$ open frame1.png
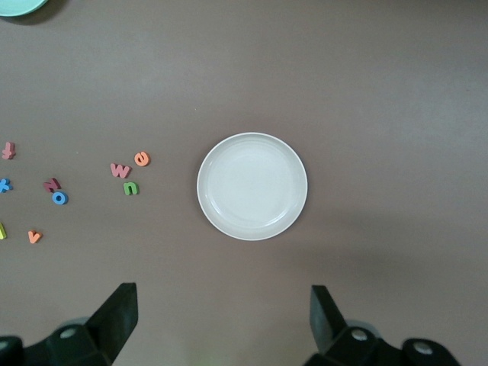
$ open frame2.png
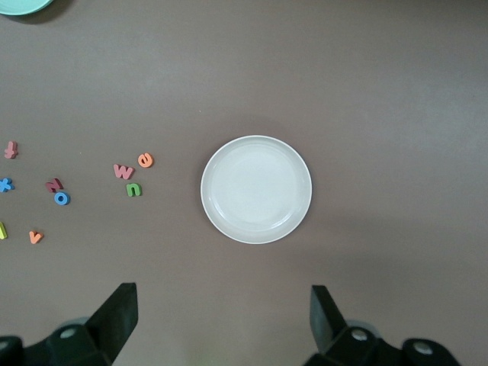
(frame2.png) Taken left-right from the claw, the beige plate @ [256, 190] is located 3.4 cm to the right.
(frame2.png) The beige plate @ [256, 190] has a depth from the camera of 54.5 cm.
